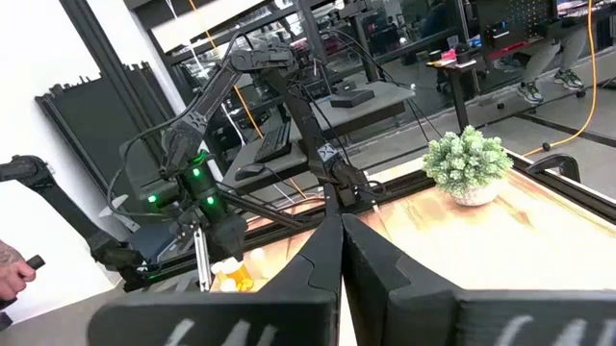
(1) Quick sanity check: the spot at 401,281 more than 0.04 meters out from the camera? Reply YES or NO.
Solution: YES
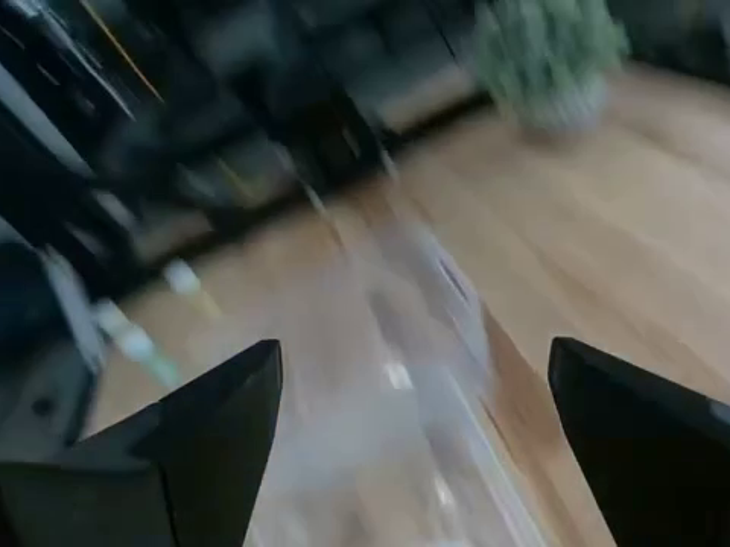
(2) Quick sanity check: the spot at 533,497 more than 0.2 meters out from the camera? Reply YES or NO.
Solution: YES
